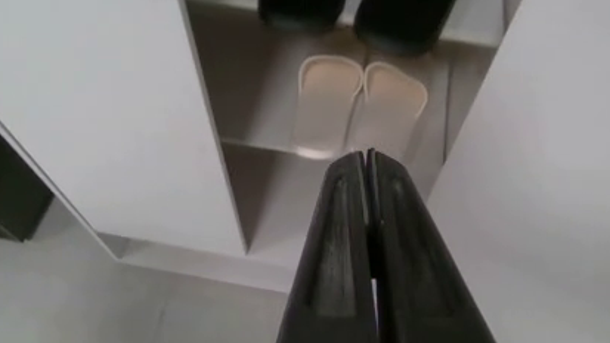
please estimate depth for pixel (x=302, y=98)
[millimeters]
655 millimeters from the camera.
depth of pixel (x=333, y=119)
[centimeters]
It's about 63.2 centimeters away.
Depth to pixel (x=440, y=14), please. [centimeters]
The depth is 41.6 centimeters.
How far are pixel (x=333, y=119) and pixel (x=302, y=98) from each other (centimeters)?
Best guess: 5.5 centimeters.
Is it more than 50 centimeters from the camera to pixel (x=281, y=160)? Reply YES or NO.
YES
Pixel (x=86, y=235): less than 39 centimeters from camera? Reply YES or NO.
NO
